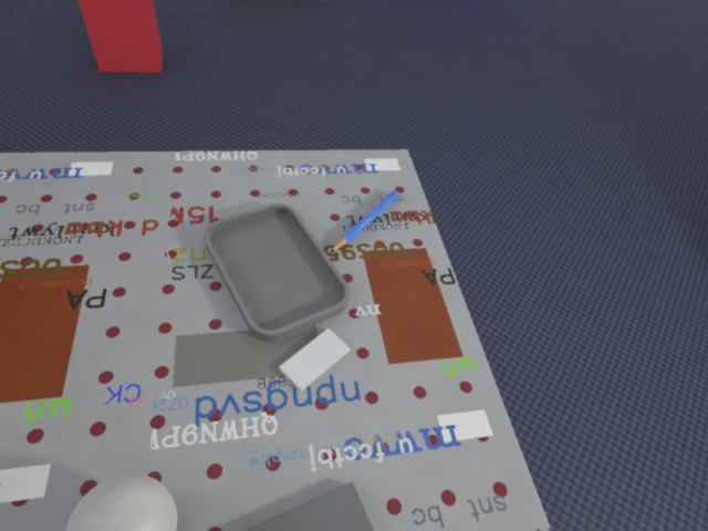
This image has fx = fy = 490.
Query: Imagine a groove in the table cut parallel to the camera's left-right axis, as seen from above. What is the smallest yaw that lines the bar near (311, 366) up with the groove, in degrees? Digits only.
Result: 46
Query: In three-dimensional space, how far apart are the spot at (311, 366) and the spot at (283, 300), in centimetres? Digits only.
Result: 7.9
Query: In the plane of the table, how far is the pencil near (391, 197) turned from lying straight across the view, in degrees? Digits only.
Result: 53
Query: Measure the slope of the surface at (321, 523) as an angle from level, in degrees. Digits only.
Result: 0
